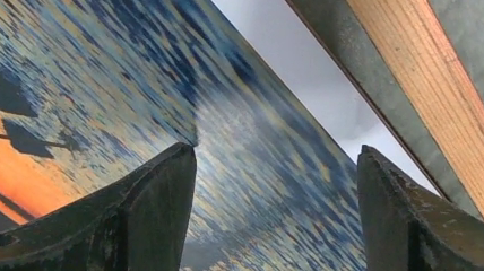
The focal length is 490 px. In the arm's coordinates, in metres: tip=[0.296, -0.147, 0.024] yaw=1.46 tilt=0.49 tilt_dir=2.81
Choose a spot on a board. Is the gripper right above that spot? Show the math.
Board: pixel (33, 55)
Going straight down, the gripper lands at: (271, 135)
Offset right in the picture ≈ -0.069 m
Offset up in the picture ≈ 0.030 m
Picture right, in the arm's axes = (cos(yaw), sin(yaw)) = (cos(1.46), sin(1.46)) = (0.111, 0.994)
Picture up, in the arm's axes = (-sin(yaw), cos(yaw)) = (-0.994, 0.111)
Move = offset right × picture right + offset up × picture up = -0.069 × (0.111, 0.994) + 0.030 × (-0.994, 0.111) = (-0.037, -0.065) m
Goal = tip + move = (0.296, -0.147) + (-0.037, -0.065) = (0.259, -0.212) m
Distance to move = √((-0.037)² + (-0.065)²) = 0.075 m
Lined up (within 0.02 m)? 0.075 ≥ 0.02, so no
